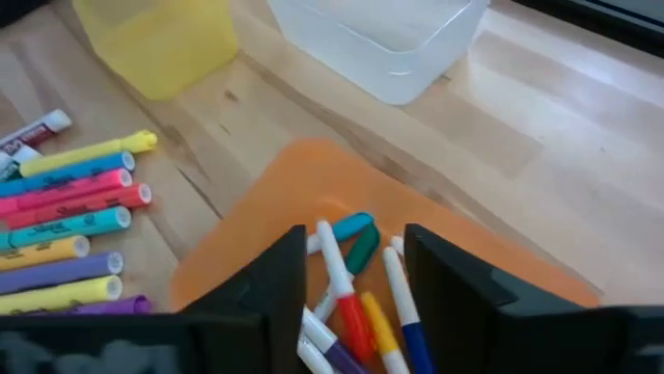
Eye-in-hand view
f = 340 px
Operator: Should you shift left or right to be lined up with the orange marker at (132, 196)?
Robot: I'm going with left.
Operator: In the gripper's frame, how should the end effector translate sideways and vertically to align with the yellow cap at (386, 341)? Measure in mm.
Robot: The gripper should go 22 mm right and 99 mm down.
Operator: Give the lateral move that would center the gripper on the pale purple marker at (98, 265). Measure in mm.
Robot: My estimate is 185 mm left.
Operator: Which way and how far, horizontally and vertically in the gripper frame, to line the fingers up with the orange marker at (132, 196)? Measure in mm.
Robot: Move 175 mm left and 51 mm down.
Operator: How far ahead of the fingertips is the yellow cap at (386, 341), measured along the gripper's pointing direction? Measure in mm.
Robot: Roughly 58 mm.
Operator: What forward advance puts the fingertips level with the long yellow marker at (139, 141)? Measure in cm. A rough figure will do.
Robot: 21 cm more.
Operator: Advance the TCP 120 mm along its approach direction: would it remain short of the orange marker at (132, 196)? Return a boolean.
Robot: True
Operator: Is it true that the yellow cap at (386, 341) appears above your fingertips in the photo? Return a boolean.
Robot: False.
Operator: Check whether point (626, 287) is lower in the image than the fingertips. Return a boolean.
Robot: True.
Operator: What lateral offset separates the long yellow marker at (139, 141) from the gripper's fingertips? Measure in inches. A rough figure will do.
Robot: About 7 in left, I think.
